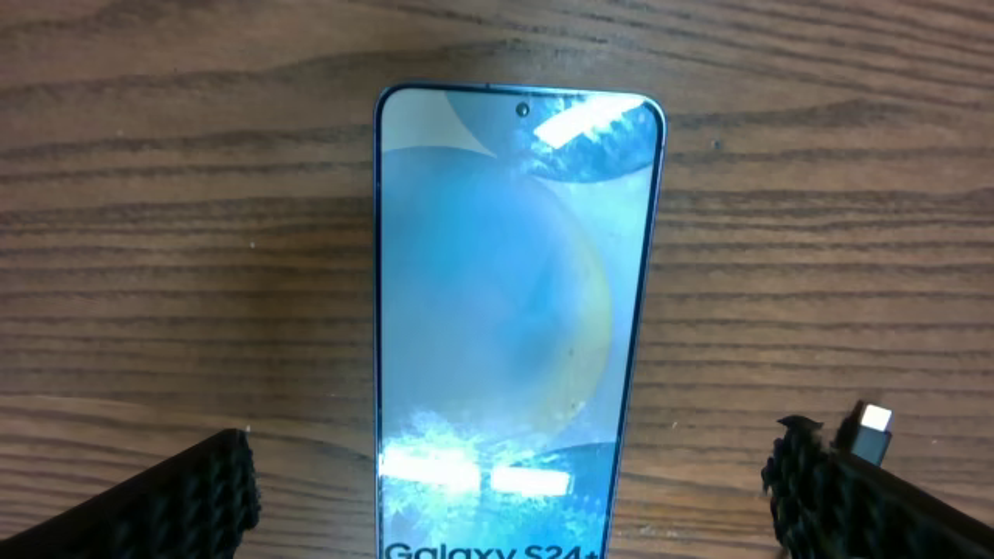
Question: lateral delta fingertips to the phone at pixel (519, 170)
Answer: 6 millimetres to the right.

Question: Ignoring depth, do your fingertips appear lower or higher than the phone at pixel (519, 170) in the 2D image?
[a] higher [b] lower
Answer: b

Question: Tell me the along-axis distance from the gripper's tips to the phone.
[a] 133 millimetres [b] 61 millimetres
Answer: b

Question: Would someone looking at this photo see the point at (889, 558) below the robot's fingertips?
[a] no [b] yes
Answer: b

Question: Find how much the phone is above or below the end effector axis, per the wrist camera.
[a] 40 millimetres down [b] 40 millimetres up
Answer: b

